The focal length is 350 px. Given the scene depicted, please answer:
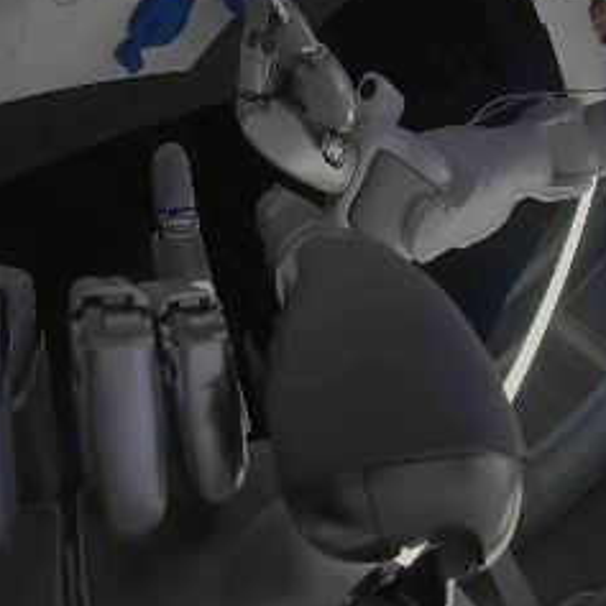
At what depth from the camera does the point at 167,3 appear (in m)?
0.20

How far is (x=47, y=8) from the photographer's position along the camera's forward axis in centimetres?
12.9

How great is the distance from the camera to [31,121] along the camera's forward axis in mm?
207

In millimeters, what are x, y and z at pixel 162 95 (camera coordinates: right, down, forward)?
(-185, -221, 393)

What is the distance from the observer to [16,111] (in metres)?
0.18

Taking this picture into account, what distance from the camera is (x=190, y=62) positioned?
1.220 ft

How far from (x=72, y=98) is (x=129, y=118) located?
149 millimetres

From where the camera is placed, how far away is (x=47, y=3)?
12.6cm

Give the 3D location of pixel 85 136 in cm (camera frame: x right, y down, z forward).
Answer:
(-24.3, -14.7, 31.2)

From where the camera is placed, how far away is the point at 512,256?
1.43m

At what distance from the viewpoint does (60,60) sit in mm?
176

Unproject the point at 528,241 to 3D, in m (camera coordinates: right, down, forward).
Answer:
(1.075, -0.200, 1.442)

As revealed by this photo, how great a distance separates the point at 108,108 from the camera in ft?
1.00

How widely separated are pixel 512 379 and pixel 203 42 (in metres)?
1.61
